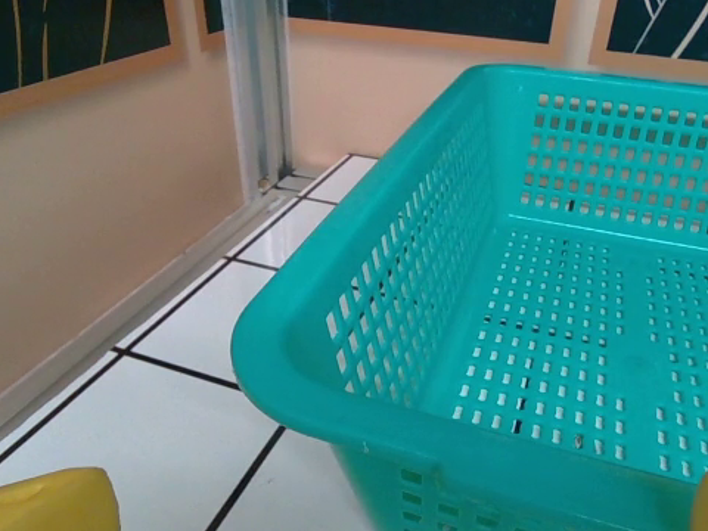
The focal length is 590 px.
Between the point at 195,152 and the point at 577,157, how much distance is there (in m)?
0.290

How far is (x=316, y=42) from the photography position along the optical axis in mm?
502

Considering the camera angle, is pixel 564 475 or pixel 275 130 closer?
pixel 564 475

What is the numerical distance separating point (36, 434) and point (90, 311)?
14.6 centimetres

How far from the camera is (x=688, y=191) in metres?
0.376

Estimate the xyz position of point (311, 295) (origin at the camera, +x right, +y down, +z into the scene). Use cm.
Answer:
(-1.2, 0.9, 16.7)

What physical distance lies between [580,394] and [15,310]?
0.311 m

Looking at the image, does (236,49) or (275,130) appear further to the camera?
(275,130)

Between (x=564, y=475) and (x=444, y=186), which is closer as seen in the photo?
(x=564, y=475)

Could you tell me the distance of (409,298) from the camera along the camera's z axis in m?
0.250

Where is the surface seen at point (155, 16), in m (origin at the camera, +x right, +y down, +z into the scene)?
(-0.134, -0.168, 0.410)

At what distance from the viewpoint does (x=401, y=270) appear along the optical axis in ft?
0.788

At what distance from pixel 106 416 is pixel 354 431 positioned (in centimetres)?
18.6

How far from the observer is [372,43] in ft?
1.587

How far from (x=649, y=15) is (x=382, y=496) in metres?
0.389

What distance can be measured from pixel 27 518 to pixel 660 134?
0.401 m

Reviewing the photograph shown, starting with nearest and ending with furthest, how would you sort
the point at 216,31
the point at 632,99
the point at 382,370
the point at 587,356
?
the point at 382,370
the point at 587,356
the point at 632,99
the point at 216,31

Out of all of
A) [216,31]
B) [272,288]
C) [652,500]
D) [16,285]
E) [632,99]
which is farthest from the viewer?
[216,31]

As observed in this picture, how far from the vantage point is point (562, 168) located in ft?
1.320

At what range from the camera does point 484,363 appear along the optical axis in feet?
0.955

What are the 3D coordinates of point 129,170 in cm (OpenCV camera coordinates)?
(-15.2, -6.4, 40.9)

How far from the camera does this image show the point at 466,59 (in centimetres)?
46.1

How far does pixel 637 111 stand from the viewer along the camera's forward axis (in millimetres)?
377
